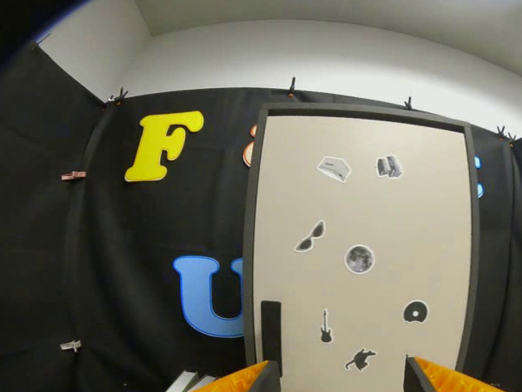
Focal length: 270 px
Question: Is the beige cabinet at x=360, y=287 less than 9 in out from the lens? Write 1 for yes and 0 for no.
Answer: 0

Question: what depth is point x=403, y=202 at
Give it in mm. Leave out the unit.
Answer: 355

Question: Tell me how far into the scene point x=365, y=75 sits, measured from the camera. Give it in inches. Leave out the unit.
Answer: 44.8

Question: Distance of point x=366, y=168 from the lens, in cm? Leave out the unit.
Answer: 37.8

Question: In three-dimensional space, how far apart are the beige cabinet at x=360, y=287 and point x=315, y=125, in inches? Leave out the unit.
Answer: 11.3

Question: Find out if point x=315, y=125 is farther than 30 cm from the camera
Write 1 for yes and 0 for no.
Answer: 1

